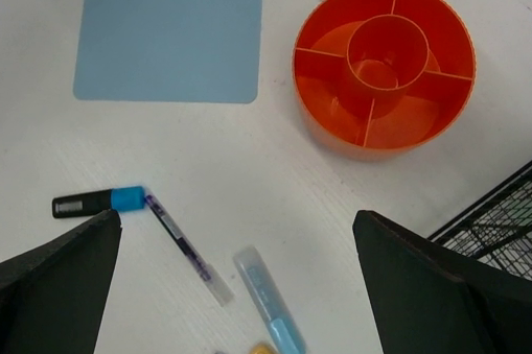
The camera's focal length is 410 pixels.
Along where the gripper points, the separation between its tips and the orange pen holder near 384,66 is 25 centimetres.
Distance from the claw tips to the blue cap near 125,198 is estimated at 31 centimetres.
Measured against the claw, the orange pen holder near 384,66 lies right.
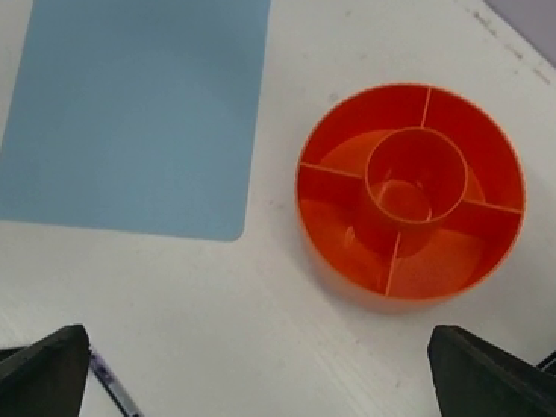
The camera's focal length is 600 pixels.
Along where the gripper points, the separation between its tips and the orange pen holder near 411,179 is 25 centimetres.
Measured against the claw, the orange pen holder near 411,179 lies right.
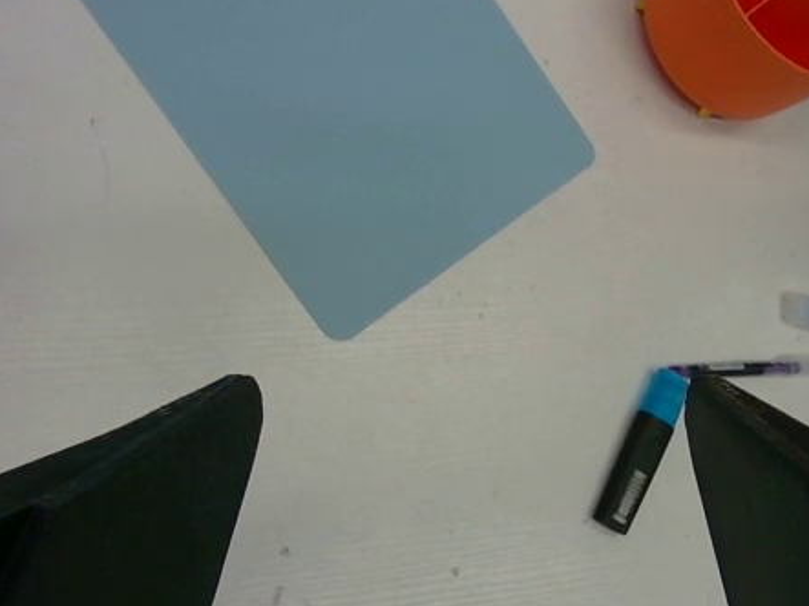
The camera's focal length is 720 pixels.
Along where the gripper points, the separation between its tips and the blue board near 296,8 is 31 centimetres.
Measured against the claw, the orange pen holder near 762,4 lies right.
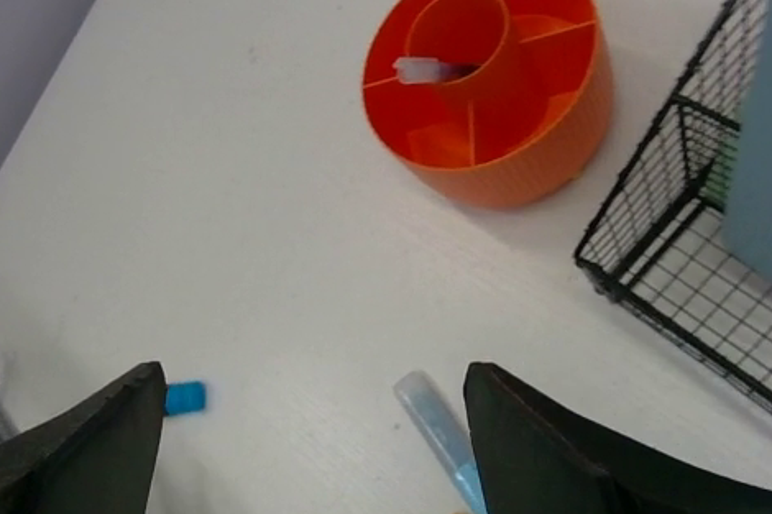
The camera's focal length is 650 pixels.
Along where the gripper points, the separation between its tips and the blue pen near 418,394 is 16 centimetres.
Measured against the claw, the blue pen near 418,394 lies right.
